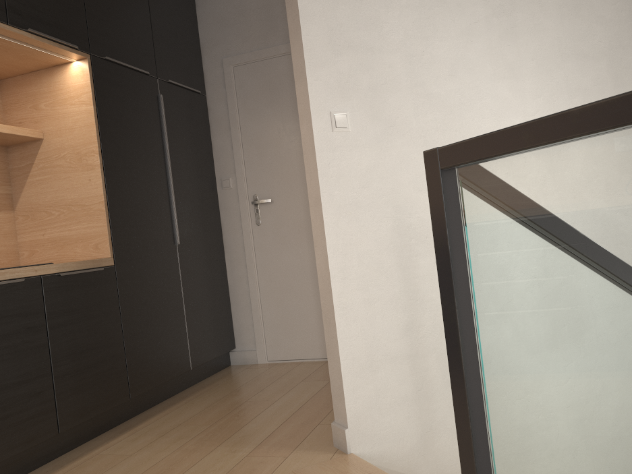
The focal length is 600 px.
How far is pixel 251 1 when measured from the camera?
4058 millimetres

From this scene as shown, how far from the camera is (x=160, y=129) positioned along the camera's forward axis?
3.60m

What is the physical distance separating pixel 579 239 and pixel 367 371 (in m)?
1.42

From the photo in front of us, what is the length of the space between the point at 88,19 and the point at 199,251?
1.52 metres

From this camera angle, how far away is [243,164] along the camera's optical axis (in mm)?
4130

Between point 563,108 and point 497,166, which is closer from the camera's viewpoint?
point 497,166

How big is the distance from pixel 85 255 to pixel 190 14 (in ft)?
6.39

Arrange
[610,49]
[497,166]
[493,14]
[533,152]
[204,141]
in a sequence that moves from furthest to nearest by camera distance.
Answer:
[204,141] > [610,49] > [493,14] > [497,166] > [533,152]

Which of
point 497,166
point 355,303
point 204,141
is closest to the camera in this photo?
point 497,166

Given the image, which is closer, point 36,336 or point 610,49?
point 36,336

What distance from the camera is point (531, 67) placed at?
110 inches

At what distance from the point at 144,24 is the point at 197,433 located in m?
2.36

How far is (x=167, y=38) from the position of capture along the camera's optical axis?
12.4 ft

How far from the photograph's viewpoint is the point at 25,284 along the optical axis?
2507mm

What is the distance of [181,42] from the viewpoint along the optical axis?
155 inches

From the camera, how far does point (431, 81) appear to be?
2531mm

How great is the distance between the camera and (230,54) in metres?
4.12

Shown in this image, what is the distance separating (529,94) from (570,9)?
0.53 meters

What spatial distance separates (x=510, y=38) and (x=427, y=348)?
57.6 inches

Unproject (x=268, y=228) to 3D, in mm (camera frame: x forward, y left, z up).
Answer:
(4089, 328, 56)

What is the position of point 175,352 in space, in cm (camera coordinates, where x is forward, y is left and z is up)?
(350, 82, -68)

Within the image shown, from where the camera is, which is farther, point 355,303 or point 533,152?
point 355,303

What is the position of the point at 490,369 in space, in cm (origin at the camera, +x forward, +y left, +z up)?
(127, -37, -28)
